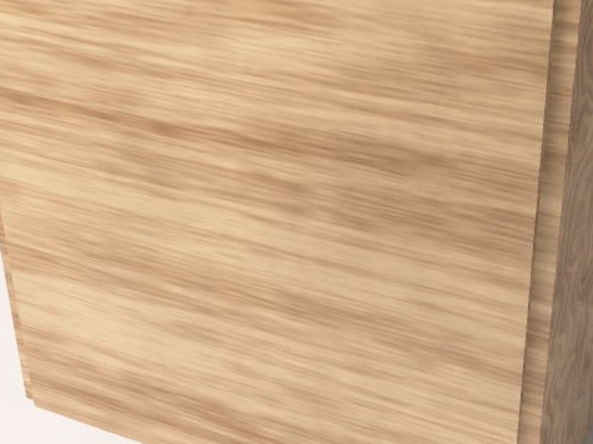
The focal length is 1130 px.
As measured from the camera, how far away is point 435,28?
38.1cm

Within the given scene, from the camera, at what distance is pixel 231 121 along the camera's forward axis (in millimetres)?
443

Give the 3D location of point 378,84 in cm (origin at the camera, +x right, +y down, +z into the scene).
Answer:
(2.9, -4.9, 40.2)

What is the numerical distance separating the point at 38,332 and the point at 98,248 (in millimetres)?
73

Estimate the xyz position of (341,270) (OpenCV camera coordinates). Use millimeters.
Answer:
(18, 19, 450)

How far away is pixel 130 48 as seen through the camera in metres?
0.451

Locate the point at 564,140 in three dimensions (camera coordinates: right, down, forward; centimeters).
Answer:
(9.1, -2.8, 38.0)

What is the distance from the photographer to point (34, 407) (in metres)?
0.588

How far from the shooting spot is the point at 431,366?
1.475ft

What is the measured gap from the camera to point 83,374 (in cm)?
55.9

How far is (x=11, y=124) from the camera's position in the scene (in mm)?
503

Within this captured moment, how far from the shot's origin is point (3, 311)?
0.665 metres

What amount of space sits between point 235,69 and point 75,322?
174 mm

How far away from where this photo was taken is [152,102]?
458mm

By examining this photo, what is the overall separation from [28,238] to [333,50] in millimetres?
199
